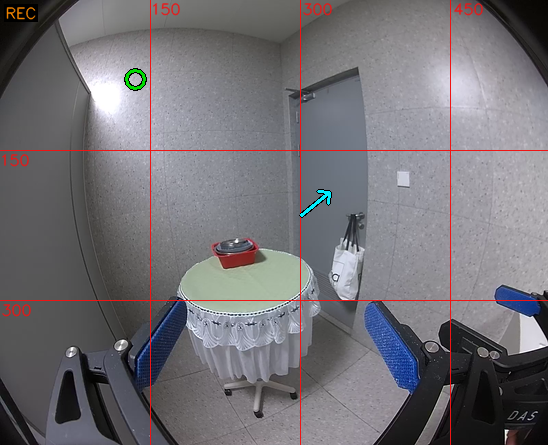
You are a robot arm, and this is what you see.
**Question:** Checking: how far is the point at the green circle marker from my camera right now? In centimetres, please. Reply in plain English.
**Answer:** The point at the green circle marker appears at a camera distance of 129 centimeters.

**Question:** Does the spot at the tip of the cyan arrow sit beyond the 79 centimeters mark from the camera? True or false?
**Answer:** true

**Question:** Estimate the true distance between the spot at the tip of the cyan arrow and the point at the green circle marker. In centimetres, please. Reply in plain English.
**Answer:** Between the spot at the tip of the cyan arrow and the point at the green circle marker, the distance is 221 centimeters.

